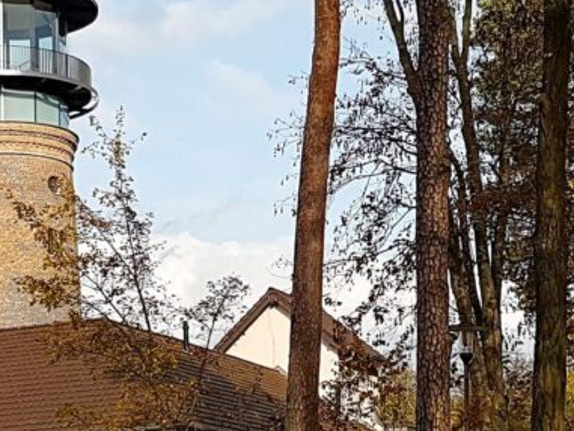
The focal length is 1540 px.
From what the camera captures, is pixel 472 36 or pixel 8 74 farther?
pixel 8 74

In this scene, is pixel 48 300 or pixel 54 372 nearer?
pixel 48 300

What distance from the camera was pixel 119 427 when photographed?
2313 centimetres

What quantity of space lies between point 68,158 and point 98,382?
16109 millimetres

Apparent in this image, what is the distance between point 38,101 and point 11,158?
1.95 metres

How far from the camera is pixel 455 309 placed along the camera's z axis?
2404 cm

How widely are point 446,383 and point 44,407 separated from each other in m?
15.6

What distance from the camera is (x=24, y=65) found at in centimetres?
4406

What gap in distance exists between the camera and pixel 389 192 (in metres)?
22.8

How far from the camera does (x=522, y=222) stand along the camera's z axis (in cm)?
2316

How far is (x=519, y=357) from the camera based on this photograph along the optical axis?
26.8 meters

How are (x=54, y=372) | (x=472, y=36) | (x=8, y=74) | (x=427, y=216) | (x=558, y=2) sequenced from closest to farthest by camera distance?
(x=558, y=2) < (x=427, y=216) < (x=472, y=36) < (x=54, y=372) < (x=8, y=74)

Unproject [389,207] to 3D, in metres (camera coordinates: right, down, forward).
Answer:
(1.52, -0.12, 22.79)

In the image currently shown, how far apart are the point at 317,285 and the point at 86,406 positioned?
571 inches

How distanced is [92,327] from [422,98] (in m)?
7.73

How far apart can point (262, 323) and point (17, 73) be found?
1010 centimetres

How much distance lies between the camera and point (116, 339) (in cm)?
2280

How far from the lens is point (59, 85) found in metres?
45.0

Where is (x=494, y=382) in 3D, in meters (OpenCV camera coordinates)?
(3.08, 2.47, 22.79)

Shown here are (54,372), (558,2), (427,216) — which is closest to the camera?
(558,2)

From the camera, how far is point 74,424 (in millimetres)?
24318

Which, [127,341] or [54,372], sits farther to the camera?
[54,372]

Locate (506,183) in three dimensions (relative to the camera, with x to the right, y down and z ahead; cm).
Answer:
(333, -49, 2328)
